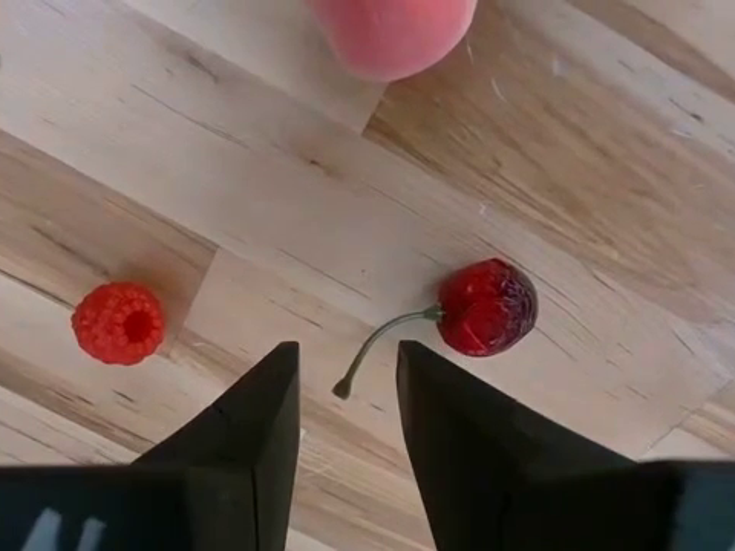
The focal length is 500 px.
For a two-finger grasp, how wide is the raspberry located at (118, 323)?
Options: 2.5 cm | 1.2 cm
2.5 cm
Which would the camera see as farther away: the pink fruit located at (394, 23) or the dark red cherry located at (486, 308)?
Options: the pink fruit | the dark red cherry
the dark red cherry
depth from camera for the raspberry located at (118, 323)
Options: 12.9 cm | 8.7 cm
12.9 cm
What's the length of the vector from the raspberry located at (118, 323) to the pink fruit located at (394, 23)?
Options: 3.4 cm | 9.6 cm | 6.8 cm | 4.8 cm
9.6 cm
